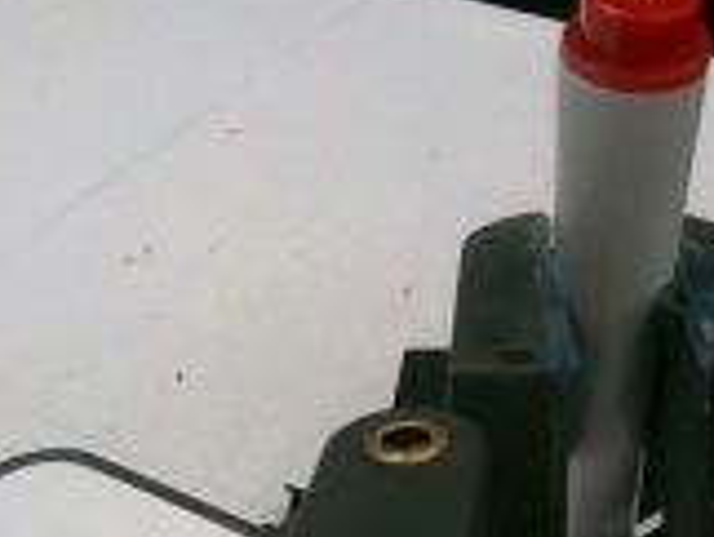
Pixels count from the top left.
Q: What's the camera depth reading for the spot at pixel (707, 348) in centimeters?
A: 8.1 cm
Q: how far apart the marker seen at (623, 228) and the spot at pixel (414, 37)
Use centimeters.
A: 33.9 cm
Q: In the actual world, the spot at pixel (170, 224) is how far from the spot at pixel (605, 19) in centimeters?
A: 24.9 cm
Q: Which of the spot at pixel (170, 224) or the marker seen at (623, 228) is the shorter distance from the camera?
A: The marker seen at (623, 228)
Q: How long would a straight line from the spot at pixel (529, 508) to the spot at pixel (485, 188) be in centimeters?
A: 24.9 cm
Q: distance camera the spot at pixel (485, 188)
Use centimeters.
A: 32.5 cm
